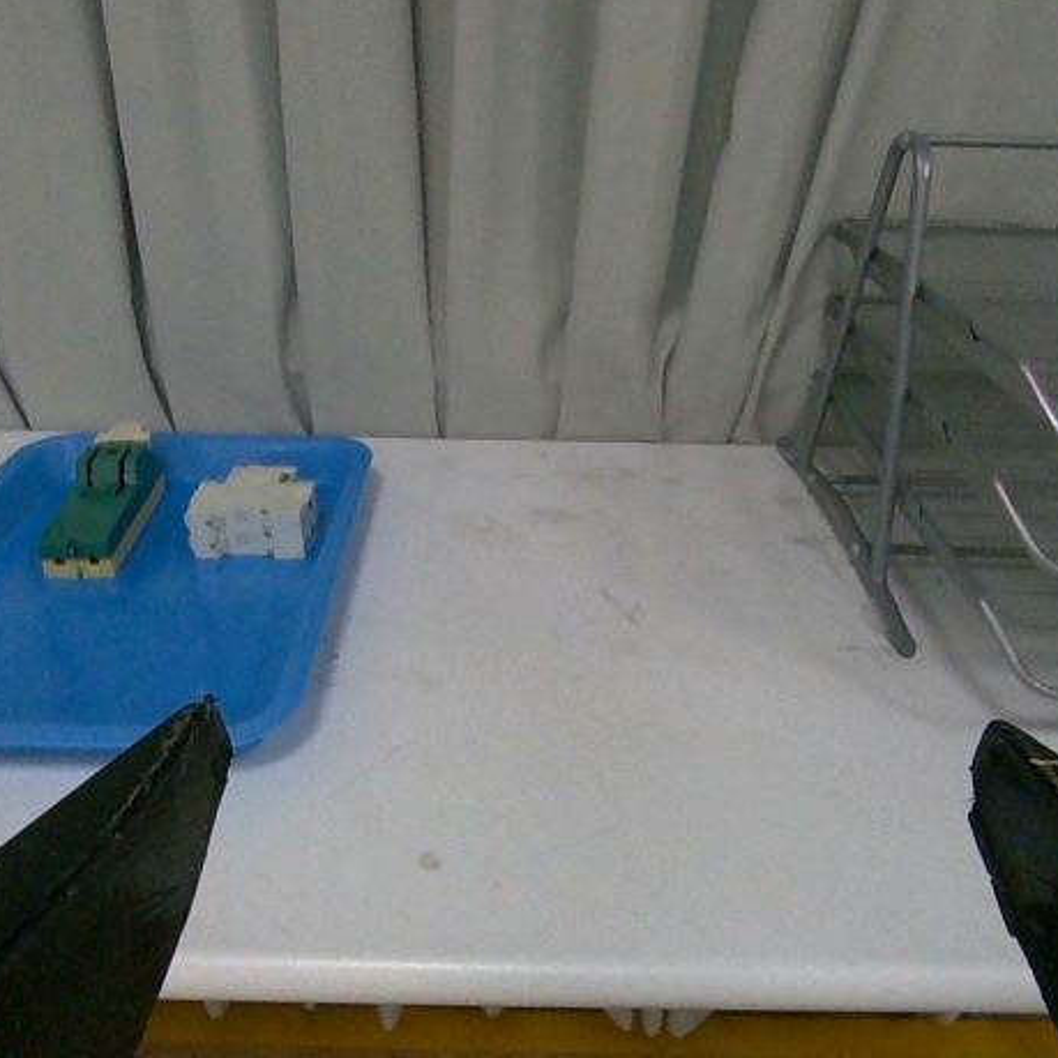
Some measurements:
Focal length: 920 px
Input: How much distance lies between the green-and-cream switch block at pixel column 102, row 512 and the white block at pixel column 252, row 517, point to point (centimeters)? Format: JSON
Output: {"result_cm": 9.8}
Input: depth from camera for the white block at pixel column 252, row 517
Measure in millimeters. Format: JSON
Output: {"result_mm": 579}
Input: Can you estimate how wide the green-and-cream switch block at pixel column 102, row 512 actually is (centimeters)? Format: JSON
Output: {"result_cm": 5.2}
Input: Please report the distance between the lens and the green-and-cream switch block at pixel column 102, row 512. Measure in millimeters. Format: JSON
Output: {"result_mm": 585}
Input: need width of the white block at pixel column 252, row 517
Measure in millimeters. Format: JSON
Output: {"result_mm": 80}
